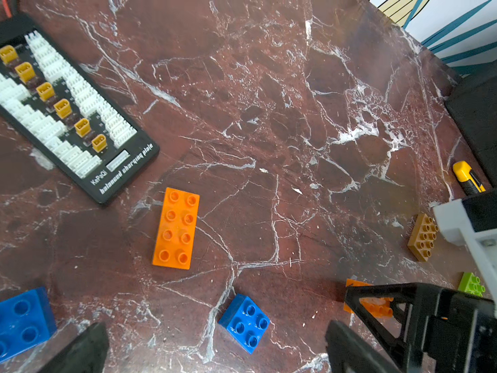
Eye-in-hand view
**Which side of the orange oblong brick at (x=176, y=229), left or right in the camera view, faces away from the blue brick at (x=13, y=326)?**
right

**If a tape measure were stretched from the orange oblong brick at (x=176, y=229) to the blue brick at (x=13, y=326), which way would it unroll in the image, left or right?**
left

